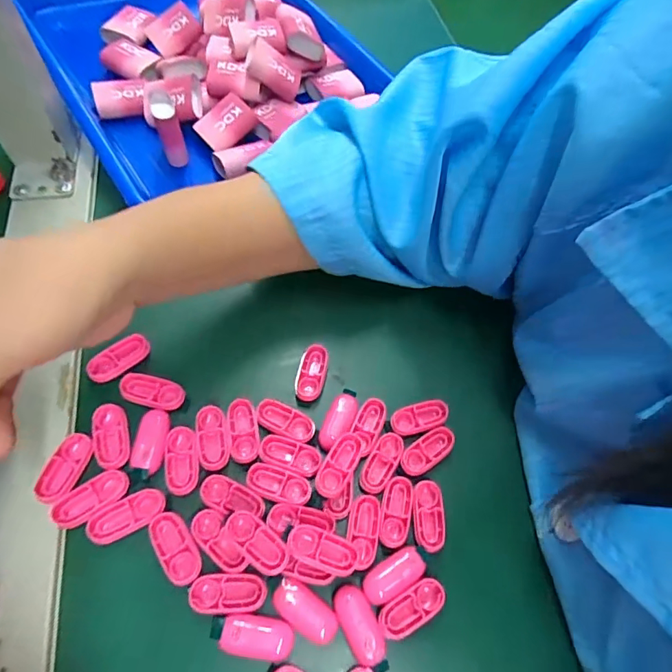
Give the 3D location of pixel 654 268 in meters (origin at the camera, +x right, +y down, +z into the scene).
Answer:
(0.124, -0.026, 0.169)

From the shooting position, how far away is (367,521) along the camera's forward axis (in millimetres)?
238

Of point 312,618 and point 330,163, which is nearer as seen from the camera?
point 312,618

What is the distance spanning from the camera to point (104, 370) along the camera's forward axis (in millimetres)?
267

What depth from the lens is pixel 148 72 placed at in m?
0.39

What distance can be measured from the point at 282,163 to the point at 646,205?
0.18 meters

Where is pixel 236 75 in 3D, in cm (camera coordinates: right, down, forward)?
(-7.8, -20.6, 36.5)

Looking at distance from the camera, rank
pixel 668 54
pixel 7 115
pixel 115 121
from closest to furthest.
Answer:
pixel 668 54, pixel 7 115, pixel 115 121

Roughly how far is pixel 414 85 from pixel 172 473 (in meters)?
0.26

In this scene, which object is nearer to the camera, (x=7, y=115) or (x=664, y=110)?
(x=664, y=110)

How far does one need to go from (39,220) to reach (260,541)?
263 millimetres

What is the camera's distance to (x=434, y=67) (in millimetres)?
266

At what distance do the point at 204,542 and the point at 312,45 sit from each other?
37.0 centimetres

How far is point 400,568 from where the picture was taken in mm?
229

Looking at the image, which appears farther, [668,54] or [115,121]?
[115,121]

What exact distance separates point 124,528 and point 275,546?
0.242 ft

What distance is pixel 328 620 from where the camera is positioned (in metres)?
0.21

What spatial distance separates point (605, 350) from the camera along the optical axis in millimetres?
219

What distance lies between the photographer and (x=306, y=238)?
25.3 centimetres

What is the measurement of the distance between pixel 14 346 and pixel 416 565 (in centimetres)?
20.2

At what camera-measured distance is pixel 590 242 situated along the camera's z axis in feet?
0.56

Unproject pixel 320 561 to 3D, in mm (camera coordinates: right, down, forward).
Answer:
(-6, 104, 216)

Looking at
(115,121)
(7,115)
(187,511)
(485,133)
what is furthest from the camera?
(115,121)
